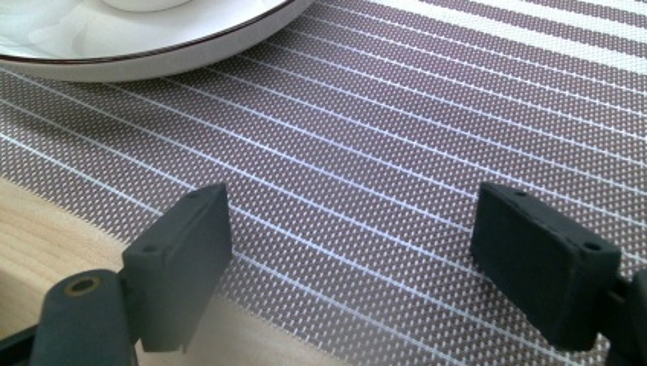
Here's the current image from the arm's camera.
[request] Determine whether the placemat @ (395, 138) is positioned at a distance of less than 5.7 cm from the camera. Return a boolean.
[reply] False
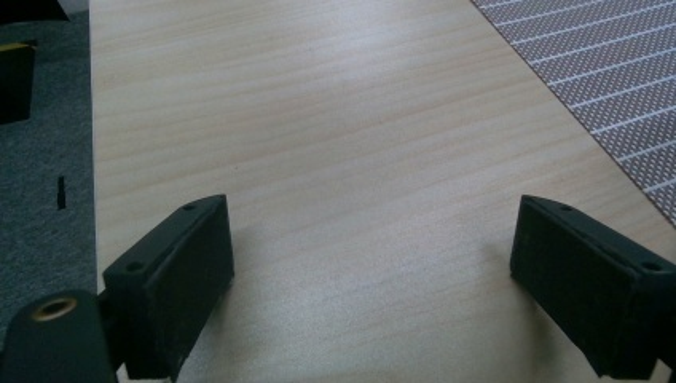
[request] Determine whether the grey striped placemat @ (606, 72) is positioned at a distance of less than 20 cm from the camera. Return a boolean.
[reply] True
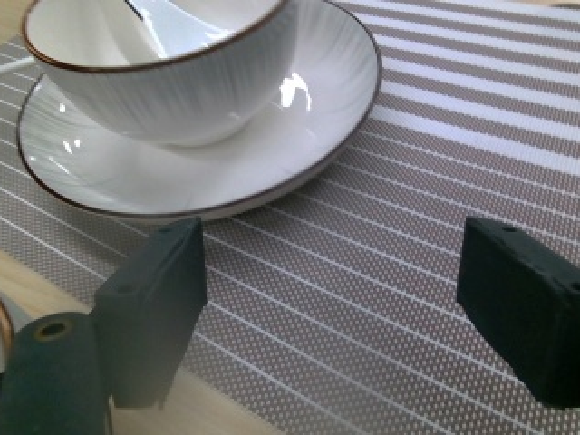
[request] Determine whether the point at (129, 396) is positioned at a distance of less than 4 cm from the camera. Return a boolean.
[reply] False
